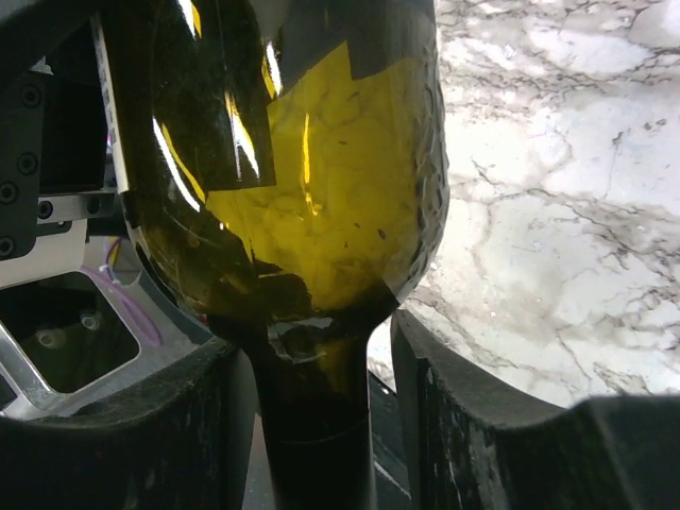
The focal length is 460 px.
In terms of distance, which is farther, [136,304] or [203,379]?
[136,304]

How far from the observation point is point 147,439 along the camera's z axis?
5.9 centimetres

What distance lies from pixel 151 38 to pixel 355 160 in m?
0.040

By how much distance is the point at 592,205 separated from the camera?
0.983 feet

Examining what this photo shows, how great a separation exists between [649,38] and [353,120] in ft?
0.964

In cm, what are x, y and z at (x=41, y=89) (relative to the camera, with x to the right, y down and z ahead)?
(-8.0, -4.5, 12.5)

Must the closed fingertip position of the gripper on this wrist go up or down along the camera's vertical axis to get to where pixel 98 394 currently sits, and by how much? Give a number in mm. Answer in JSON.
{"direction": "down", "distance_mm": 28}

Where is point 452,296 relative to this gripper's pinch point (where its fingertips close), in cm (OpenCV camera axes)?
(9.0, 1.3, 20.9)

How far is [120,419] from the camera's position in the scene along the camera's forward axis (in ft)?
0.199

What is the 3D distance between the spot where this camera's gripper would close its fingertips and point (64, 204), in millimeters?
94

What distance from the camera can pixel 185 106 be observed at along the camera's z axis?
78mm

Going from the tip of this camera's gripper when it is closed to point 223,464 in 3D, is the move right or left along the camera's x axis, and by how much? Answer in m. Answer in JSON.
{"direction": "left", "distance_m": 0.021}

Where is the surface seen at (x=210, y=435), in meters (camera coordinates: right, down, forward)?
(-0.024, 0.033, 0.085)

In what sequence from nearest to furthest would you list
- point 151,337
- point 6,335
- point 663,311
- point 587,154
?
point 6,335, point 663,311, point 587,154, point 151,337

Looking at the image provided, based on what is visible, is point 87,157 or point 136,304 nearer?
point 87,157

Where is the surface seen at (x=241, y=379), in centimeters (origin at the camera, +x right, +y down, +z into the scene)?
(-2.3, 3.0, 10.9)

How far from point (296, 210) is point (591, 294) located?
0.281 metres

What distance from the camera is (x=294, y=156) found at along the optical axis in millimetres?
80

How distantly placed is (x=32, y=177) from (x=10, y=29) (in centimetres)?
6.8

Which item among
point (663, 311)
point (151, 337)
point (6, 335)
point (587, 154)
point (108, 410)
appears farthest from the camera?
point (151, 337)

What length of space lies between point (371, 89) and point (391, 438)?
0.356 metres

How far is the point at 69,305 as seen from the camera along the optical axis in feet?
0.547

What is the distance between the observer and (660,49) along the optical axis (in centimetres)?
27.5

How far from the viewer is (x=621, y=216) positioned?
29.0 cm

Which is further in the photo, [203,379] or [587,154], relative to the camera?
[587,154]

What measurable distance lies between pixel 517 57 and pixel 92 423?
0.349m

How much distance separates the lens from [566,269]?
0.310 metres
